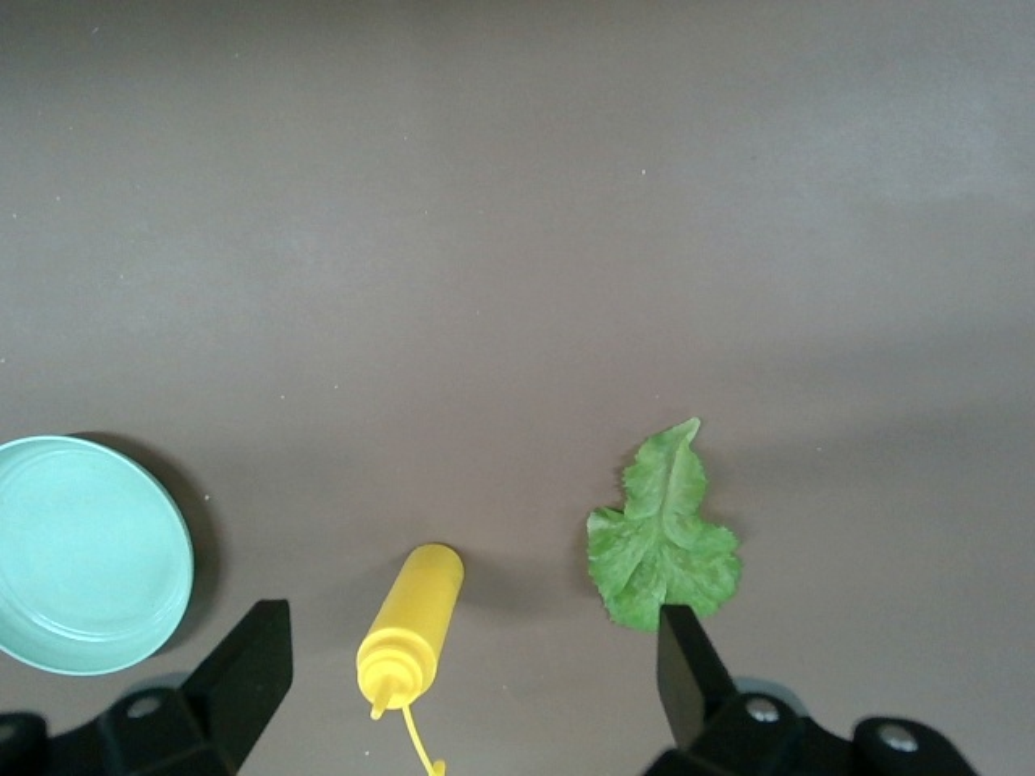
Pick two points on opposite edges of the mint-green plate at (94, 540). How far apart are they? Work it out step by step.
Actual size ≈ 18.9 cm
Opposite edges: (96, 445), (96, 673)
Apparent size = 673 − 445 = 228 px
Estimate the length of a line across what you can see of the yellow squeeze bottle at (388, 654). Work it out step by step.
Actual size ≈ 4.6 cm
Opposite edges: (358, 652), (437, 659)
Apparent size = √((437 − 358)² + (659 − 652)²) = 79 px
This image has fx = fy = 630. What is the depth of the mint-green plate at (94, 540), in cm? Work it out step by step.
Distance from the camera = focal length × actual size ÷ apparent size = 630 × 18.9 ÷ 228 = 52.2 cm
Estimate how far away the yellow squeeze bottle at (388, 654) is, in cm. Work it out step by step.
Distance from the camera = focal length × actual size ÷ apparent size = 630 × 4.6 ÷ 79 = 36.7 cm
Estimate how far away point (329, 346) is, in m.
0.473
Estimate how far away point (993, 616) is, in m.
0.486
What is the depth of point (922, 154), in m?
0.433
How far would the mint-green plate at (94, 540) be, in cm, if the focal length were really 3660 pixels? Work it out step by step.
Distance from the camera = focal length × actual size ÷ apparent size = 3660 × 18.9 ÷ 228 = 303.4 cm
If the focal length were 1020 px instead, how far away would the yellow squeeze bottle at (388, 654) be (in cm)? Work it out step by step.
Distance from the camera = focal length × actual size ÷ apparent size = 1020 × 4.6 ÷ 79 = 59.4 cm
